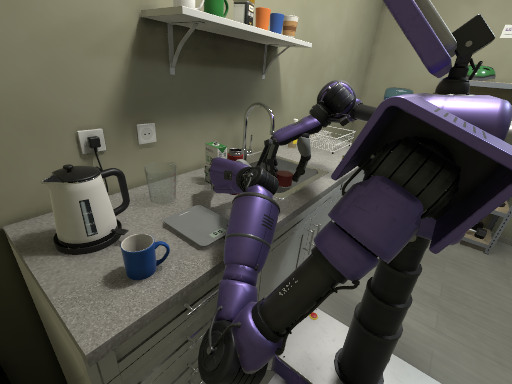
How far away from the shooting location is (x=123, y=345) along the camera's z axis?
2.029 feet

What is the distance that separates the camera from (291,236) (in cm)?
124.2

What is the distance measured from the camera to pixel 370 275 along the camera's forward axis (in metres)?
2.068

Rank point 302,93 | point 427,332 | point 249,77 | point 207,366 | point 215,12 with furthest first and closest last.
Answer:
1. point 302,93
2. point 427,332
3. point 249,77
4. point 215,12
5. point 207,366

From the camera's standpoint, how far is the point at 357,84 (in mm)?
2919

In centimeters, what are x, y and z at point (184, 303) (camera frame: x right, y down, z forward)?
(-20.8, 32.4, 73.9)

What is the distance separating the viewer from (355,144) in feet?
1.449

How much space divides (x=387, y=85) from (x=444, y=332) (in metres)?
2.492

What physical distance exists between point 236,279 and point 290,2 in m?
1.682

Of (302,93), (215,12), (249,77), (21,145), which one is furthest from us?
(302,93)

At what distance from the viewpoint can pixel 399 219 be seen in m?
0.400

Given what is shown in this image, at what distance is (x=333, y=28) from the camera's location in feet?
6.790

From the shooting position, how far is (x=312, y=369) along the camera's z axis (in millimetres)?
1104

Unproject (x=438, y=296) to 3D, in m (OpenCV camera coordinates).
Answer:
(1.379, 0.790, 1.921)

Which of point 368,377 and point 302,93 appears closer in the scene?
point 368,377

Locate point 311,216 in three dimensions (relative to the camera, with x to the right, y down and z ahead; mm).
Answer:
(301, 133, 1379)

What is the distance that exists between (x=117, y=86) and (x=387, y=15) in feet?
9.890

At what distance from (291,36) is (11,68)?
4.036ft

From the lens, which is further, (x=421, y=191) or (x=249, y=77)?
(x=249, y=77)

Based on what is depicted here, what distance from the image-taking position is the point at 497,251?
252.5 centimetres

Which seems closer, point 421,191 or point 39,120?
point 421,191

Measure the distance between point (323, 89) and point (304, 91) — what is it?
1145mm

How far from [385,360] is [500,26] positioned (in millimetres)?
2983
